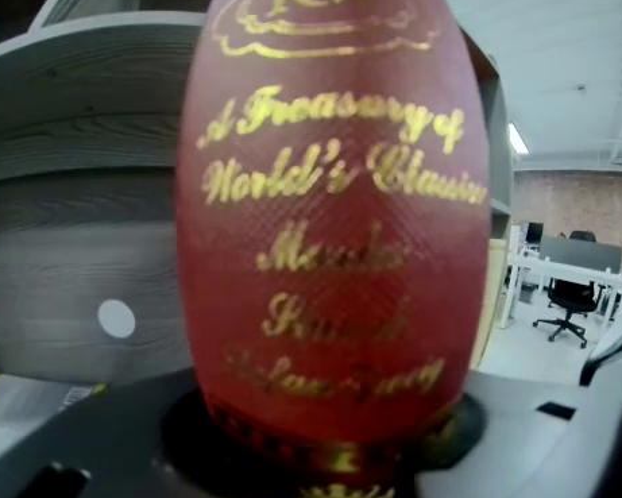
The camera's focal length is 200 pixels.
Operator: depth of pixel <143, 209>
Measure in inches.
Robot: about 7.1 inches
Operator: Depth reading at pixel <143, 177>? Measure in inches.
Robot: about 6.8 inches
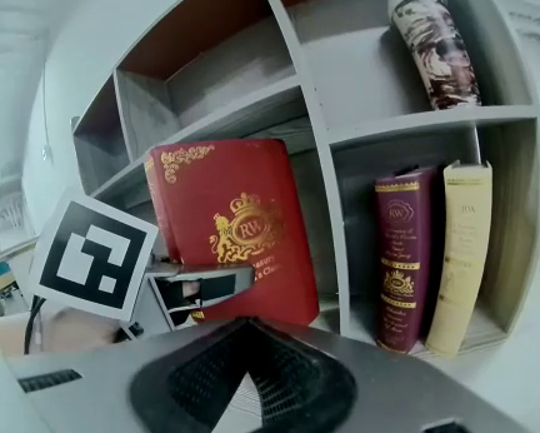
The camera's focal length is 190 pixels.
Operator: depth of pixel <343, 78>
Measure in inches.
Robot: about 9.9 inches
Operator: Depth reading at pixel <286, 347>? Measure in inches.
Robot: about 2.8 inches
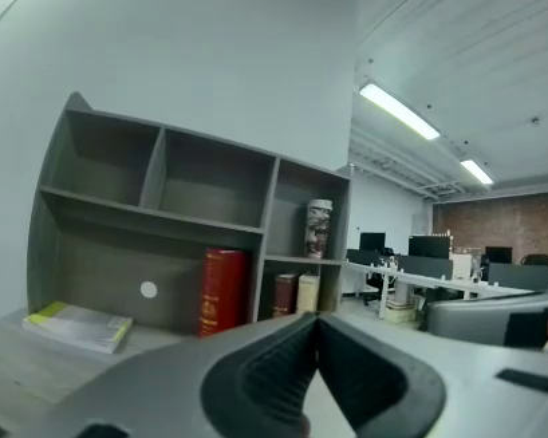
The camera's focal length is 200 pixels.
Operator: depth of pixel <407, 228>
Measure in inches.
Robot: about 165.0 inches
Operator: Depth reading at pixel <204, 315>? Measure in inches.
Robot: about 17.8 inches
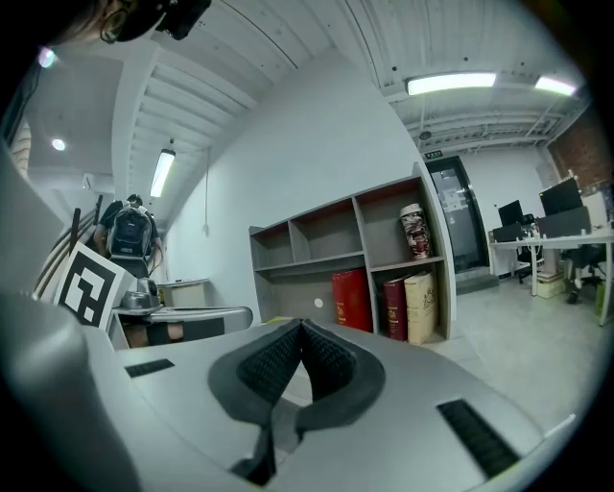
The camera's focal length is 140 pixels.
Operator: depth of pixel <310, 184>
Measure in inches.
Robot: about 30.0 inches
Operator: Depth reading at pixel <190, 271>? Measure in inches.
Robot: about 68.8 inches
